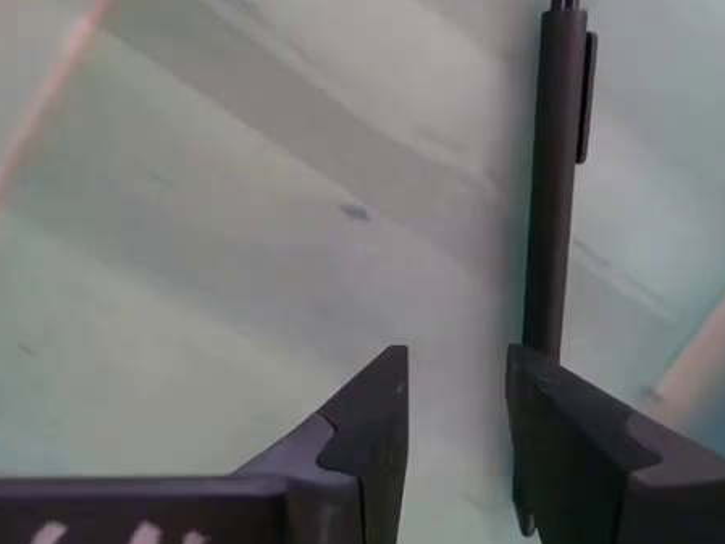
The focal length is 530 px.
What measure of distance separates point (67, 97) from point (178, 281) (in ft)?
0.15

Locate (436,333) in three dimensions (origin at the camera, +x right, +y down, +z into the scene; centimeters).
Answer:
(2.0, 1.6, 13.6)

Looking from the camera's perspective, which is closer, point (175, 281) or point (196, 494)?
point (196, 494)

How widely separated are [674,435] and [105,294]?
12.0 centimetres

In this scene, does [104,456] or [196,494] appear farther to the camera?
[104,456]

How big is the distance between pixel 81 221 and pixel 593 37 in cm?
12.5

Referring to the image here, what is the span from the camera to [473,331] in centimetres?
13.6

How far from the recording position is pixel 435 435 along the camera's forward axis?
5.64 inches

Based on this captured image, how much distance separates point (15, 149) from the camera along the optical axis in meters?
0.12

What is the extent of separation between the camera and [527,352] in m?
0.10

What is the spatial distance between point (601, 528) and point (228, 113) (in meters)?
0.11

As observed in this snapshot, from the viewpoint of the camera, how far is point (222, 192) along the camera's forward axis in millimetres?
123

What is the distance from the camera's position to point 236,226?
0.409 ft

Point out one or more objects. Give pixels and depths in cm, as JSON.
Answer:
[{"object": "black pen", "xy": [551, 178], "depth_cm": 12.3}]

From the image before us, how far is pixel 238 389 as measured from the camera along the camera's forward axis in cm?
13.7

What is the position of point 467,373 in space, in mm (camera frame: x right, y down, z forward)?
(29, 28, 140)

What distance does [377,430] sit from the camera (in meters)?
0.07
